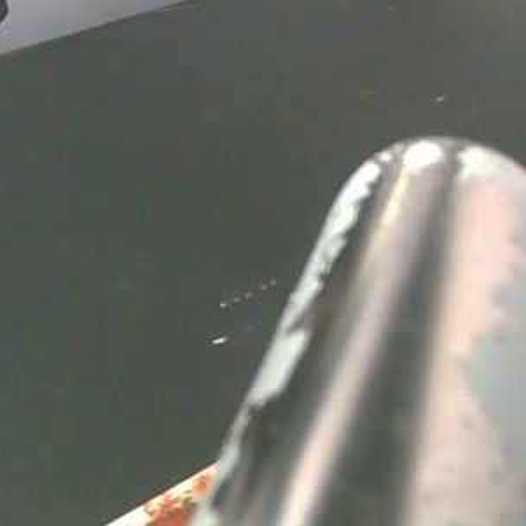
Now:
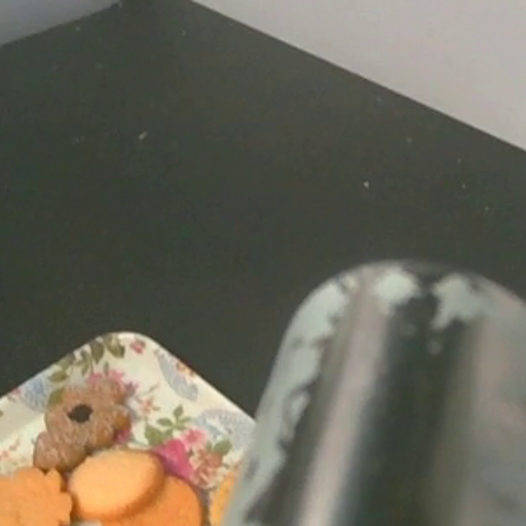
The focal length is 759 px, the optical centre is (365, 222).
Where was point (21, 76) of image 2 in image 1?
[304, 12]
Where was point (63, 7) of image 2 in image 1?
out of view
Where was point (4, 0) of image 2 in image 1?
out of view
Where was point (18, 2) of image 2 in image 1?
out of view
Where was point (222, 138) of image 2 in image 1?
out of view
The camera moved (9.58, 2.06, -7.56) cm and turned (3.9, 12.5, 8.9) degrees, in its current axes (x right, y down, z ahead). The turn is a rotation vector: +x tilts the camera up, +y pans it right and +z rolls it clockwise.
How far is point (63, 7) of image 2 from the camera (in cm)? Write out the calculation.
Same point in image 1: out of view, so can't triangulate
Estimated depth ≈ 76.5 cm
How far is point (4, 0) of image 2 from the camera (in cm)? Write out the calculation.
Same point in image 1: out of view, so can't triangulate
Estimated depth ≈ 71.1 cm
